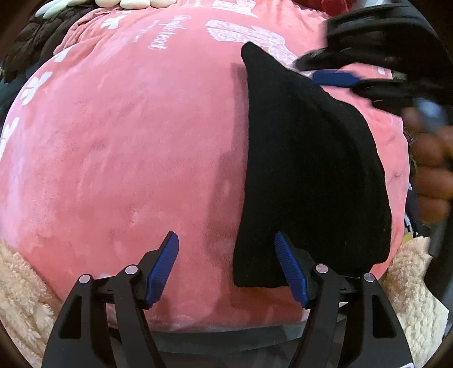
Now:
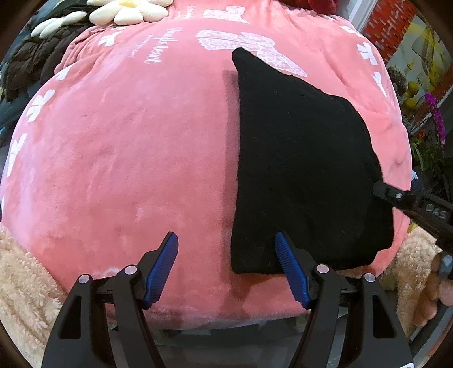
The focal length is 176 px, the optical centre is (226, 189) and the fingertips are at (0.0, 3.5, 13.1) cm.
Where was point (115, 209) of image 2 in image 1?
[110, 211]
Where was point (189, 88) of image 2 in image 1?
[195, 81]
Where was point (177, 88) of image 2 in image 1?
[181, 80]
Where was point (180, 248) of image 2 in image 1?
[179, 255]
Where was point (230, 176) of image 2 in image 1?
[236, 183]
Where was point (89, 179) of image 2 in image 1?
[80, 175]
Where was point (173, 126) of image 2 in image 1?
[176, 122]
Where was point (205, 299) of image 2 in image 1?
[202, 308]
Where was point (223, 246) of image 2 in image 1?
[225, 257]
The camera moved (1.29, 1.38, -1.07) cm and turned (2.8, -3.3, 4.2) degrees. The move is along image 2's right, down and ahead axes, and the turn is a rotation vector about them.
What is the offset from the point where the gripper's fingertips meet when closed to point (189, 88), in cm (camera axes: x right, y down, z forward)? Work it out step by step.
Same point in image 1: (195, 81)
Lens distortion: too large to triangulate
Depth ~ 20.0 cm
Right of the camera ~ -4.9 cm
Down from the camera ~ -13.3 cm
From the fingertips = (right, down, depth) - fingertips = (-4.9, -13.3, 20.0) - (0.0, 3.5, 13.1) = (-4.9, -16.8, 6.9) cm
Between the fingers? no
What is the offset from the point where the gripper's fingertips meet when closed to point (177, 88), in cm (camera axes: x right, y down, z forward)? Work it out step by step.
Same point in image 1: (181, 80)
Lens distortion: too large to triangulate
Depth ~ 19.8 cm
Right of the camera ~ -6.6 cm
Down from the camera ~ -13.3 cm
From the fingertips = (right, down, depth) - fingertips = (-6.6, -13.3, 19.8) - (0.0, 3.5, 13.1) = (-6.6, -16.8, 6.7) cm
Between the fingers? no
